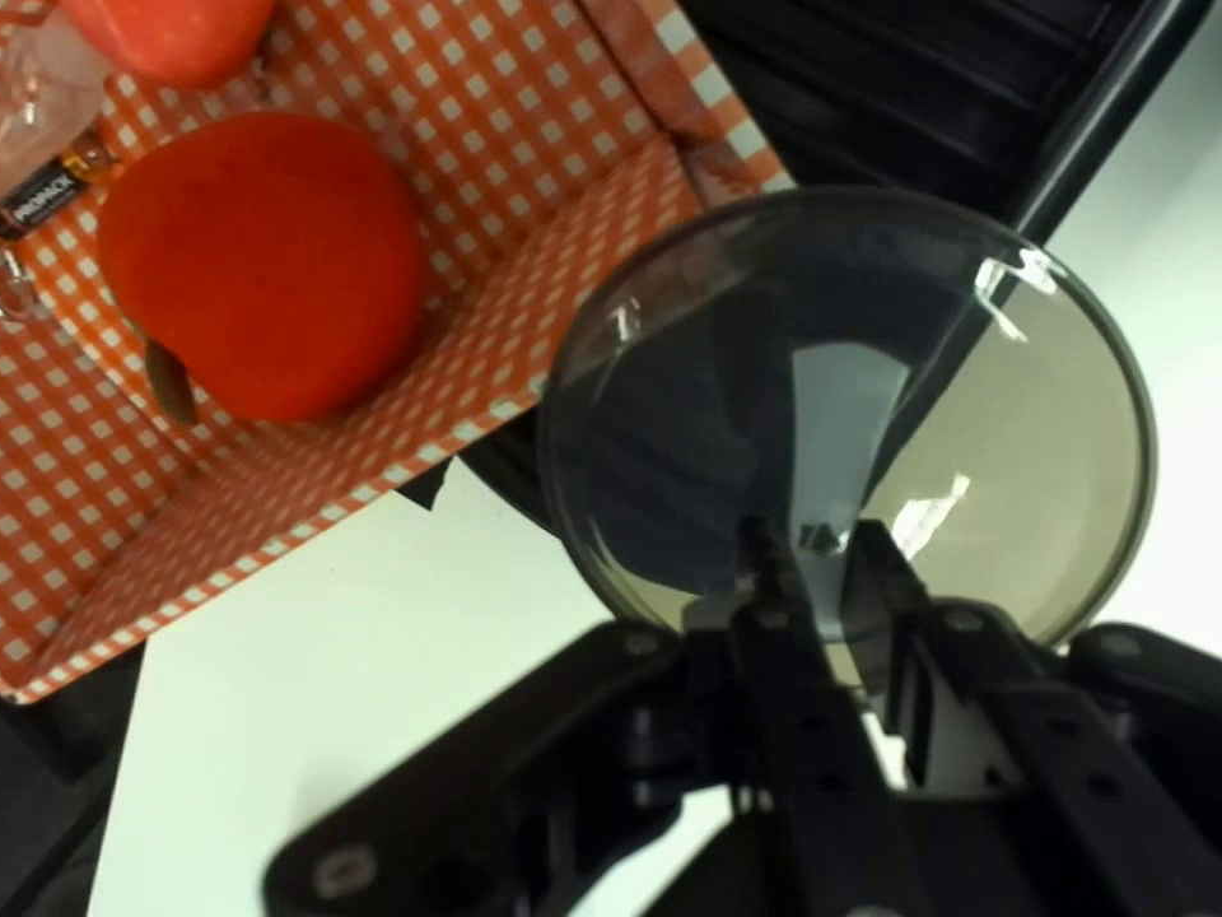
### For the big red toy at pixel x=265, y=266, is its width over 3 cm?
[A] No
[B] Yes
B

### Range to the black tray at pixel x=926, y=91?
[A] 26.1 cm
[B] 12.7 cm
A

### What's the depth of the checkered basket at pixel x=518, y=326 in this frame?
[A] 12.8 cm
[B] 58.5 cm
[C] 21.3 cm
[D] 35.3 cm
C

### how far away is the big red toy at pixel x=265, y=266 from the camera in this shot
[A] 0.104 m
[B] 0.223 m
B

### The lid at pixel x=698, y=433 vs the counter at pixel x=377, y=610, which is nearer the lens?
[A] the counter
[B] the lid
B

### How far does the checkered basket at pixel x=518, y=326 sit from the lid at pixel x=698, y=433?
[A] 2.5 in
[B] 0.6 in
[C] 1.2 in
A

